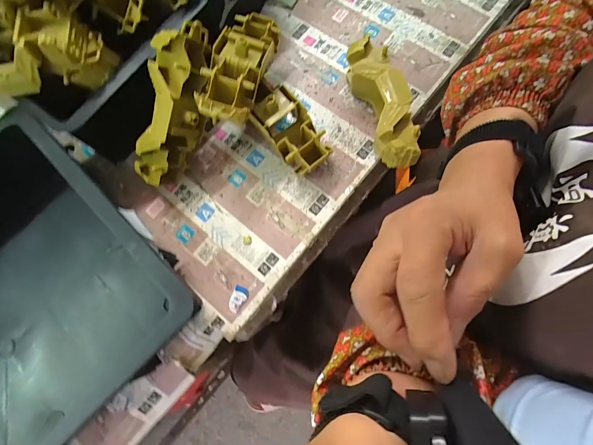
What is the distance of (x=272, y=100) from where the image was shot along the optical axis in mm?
367

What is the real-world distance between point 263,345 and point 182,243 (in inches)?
10.03

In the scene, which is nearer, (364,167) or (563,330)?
(563,330)

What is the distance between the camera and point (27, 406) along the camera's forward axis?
0.350 metres

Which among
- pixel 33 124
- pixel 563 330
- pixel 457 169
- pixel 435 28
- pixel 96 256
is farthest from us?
pixel 435 28

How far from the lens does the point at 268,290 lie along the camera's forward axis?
1.207ft

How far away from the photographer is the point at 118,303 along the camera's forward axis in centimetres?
36.9

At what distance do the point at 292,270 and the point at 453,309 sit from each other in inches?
8.42

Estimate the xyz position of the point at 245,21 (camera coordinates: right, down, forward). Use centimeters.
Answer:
(-6.1, -24.2, 37.8)

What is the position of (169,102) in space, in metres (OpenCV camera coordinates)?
(-0.132, -0.125, 0.328)

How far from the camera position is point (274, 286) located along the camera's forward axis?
370 millimetres

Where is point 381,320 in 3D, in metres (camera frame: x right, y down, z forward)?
(0.051, 0.059, 0.189)

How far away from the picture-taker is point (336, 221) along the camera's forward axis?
391 millimetres

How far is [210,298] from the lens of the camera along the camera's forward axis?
0.372m

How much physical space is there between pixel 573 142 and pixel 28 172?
59.9 cm

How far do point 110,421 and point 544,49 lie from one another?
1.803ft

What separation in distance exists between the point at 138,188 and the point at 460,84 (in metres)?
0.390

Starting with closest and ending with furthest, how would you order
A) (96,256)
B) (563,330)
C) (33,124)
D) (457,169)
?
(563,330) < (457,169) < (33,124) < (96,256)

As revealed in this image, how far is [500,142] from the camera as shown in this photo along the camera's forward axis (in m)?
0.234

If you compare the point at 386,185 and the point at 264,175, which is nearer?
the point at 264,175

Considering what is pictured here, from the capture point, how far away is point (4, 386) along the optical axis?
1.185 ft

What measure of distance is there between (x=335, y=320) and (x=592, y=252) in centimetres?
34.6
